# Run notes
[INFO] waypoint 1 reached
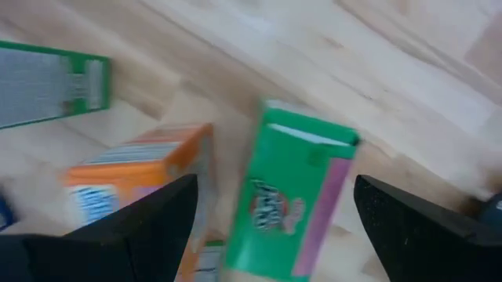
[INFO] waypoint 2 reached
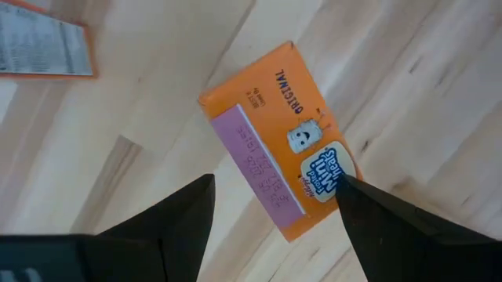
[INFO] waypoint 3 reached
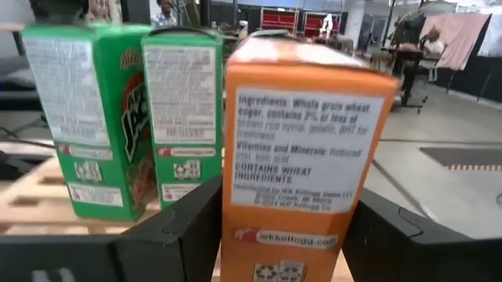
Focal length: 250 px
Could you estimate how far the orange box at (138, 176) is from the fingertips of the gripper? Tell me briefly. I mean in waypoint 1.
Roughly 5.9 centimetres.
